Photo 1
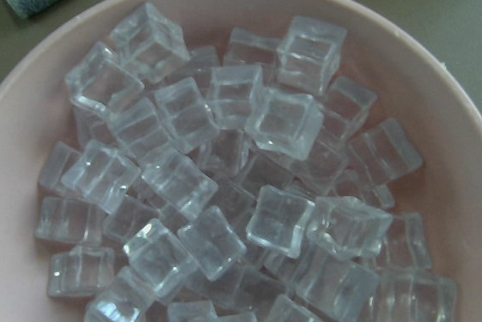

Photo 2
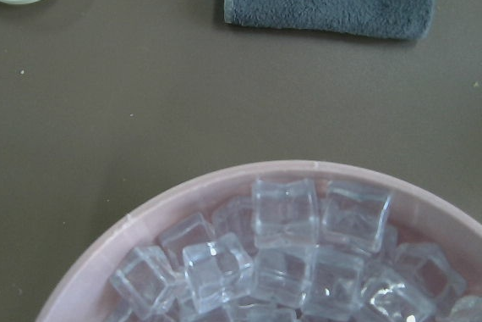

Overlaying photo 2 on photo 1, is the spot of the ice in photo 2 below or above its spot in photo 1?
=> below
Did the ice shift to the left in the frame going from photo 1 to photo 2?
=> no
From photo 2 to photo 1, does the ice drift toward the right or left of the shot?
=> left
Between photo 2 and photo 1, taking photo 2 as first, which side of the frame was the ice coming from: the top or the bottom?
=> the bottom
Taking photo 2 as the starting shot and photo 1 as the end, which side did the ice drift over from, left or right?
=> right
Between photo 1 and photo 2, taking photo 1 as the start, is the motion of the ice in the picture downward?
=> yes
